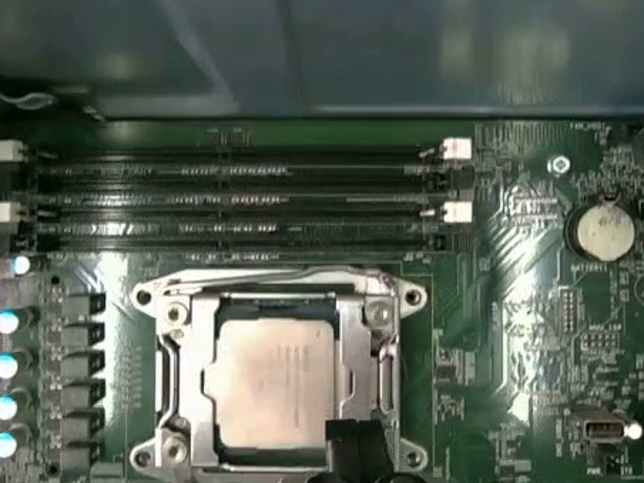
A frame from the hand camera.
<question>Along the viewing direction, how far away is pixel x=418, y=127, in centimetres? Answer in a sentence.</question>
<answer>The depth is 20 cm.</answer>
<question>Is it the case that the cpu at x=277, y=385 lies farther from the camera than pixel x=50, y=77? (Y/N)</question>
<answer>Y</answer>
<question>dist pixel x=177, y=184 to the cpu at x=277, y=385, in centimetres? Answer in a sentence.</question>
<answer>The distance is about 8 cm.</answer>
<question>Need depth of pixel x=177, y=184 from the camera. I need it in centimetres. Tell me briefly.</question>
<answer>20 cm, roughly.</answer>
